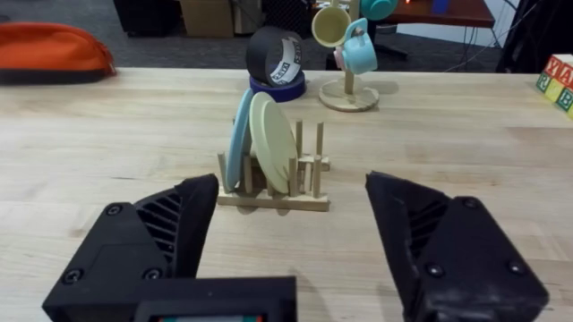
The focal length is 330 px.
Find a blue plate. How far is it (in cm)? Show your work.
Position in the image: (239, 148)
Edges: (232, 189), (251, 90)
Size in pixels = sqrt((251 - 232)^2 + (189 - 90)^2) = 101 px
True size ≈ 10.6 cm
Distance = focal length * true size / size in pixels = 330 * 10.6 / 101 = 34.6 cm
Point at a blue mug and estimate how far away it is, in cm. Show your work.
Position in the image: (359, 54)
Edges: (350, 24), (363, 72)
Size in pixels = sqrt((363 - 350)^2 + (72 - 24)^2) = 50 px
True size ≈ 6.8 cm
Distance = focal length * true size / size in pixels = 330 * 6.8 / 50 = 44.9 cm
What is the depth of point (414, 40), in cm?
299.7
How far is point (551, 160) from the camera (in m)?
0.428
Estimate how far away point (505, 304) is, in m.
0.098
